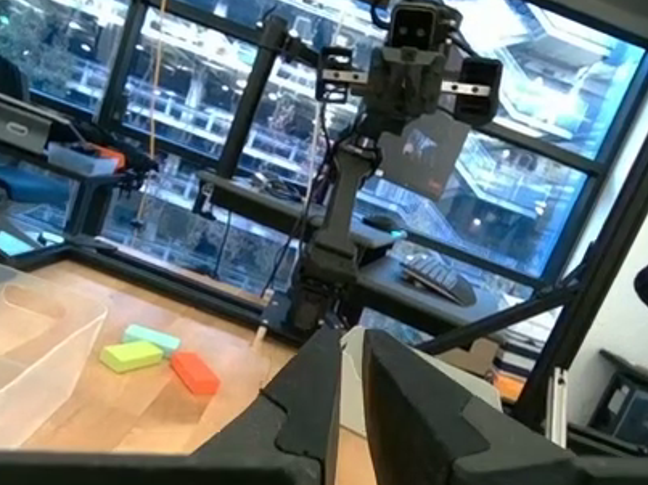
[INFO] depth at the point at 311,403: 70 millimetres
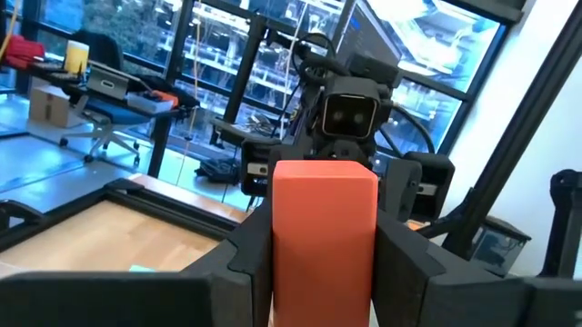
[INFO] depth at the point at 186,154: 3274 millimetres
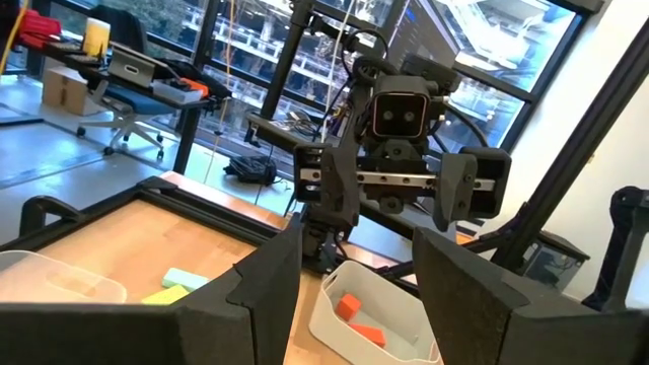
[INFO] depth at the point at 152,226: 612 millimetres
